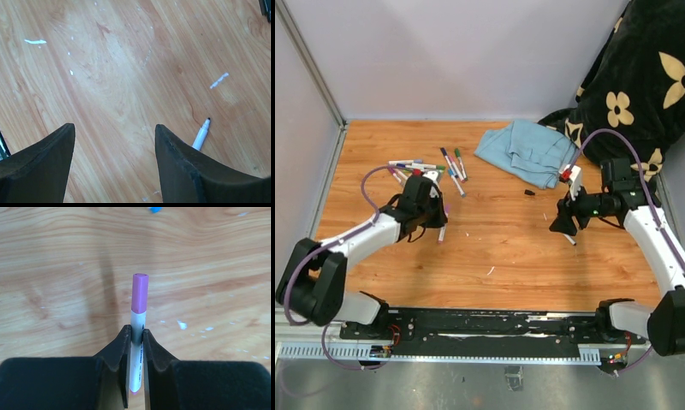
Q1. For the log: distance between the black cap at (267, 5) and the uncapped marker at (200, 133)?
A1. 6 inches

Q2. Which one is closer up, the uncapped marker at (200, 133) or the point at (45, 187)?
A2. The point at (45, 187)

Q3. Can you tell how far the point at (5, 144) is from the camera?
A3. 13 inches

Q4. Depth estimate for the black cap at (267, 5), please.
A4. 10 inches

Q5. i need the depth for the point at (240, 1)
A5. 11 inches

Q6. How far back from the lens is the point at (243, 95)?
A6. 11 inches

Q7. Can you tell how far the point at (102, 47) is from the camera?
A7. 12 inches

